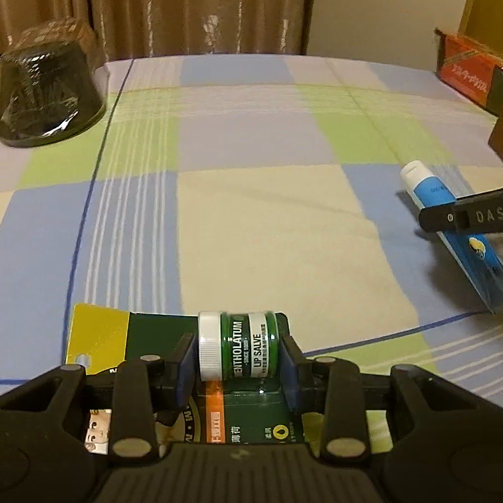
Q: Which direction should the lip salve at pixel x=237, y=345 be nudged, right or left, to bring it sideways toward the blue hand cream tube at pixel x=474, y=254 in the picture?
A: right
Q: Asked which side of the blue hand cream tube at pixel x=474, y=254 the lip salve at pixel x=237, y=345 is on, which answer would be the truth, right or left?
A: left
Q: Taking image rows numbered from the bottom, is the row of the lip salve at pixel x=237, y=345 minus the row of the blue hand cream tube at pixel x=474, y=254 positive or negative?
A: negative
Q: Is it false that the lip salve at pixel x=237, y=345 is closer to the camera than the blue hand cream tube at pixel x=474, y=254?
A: no
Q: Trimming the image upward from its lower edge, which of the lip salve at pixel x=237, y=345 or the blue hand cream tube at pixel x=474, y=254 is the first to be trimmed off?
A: the lip salve
